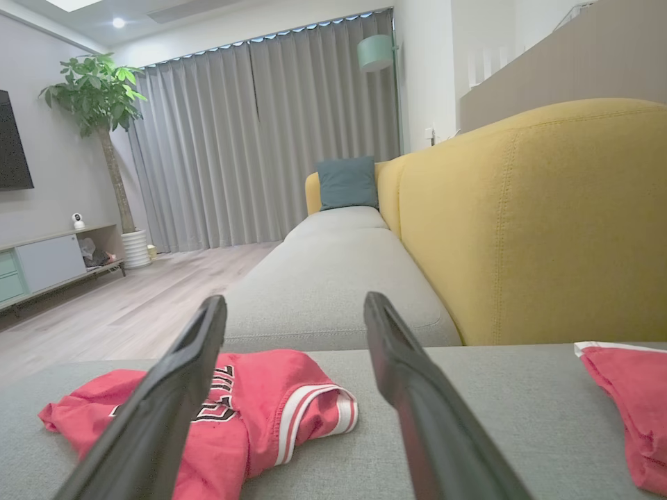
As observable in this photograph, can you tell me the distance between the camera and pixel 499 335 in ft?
1.907

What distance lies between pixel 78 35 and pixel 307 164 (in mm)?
2554

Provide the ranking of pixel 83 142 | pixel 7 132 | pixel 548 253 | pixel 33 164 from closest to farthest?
pixel 548 253 → pixel 7 132 → pixel 33 164 → pixel 83 142

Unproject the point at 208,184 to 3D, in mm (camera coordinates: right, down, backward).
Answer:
(-1425, -752, -3841)

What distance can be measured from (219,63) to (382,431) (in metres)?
4.099

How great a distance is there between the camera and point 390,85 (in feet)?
11.594

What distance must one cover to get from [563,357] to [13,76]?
146.02 inches

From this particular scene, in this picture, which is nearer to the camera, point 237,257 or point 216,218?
point 237,257

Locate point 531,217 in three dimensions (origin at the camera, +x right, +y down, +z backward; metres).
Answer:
(0.280, -0.046, -0.527)

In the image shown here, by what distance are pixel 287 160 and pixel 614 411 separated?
3.678 meters

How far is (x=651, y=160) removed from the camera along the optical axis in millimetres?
499

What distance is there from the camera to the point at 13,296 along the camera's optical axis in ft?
6.175

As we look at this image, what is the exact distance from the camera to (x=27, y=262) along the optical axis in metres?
2.000

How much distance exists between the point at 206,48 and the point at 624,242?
399.9cm

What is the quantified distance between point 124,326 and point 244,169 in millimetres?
2459

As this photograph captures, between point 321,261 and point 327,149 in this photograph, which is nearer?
point 321,261

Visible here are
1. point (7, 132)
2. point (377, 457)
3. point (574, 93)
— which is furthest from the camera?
point (7, 132)

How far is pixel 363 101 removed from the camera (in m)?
3.581

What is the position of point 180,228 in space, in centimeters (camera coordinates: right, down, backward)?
(-183.6, -26.0, -397.2)

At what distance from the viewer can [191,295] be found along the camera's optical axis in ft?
6.998

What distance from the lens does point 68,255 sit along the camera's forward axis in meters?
2.314

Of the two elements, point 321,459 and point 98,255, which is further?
point 98,255

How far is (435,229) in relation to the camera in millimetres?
871
